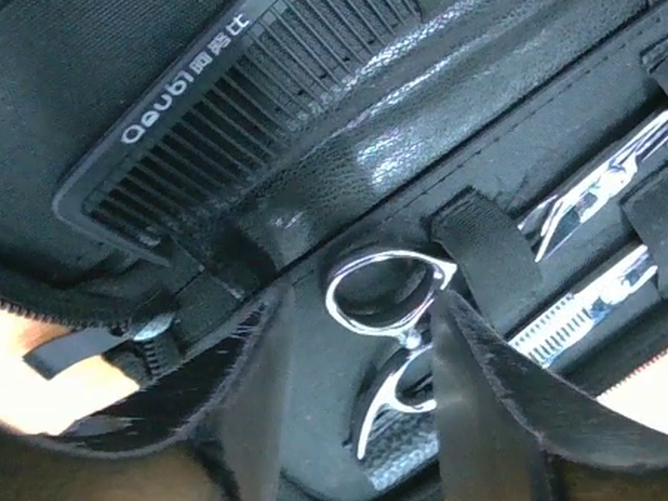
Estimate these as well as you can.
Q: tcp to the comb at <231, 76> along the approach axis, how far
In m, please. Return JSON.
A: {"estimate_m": 0.017}
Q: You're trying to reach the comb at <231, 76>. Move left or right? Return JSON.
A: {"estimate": "left"}
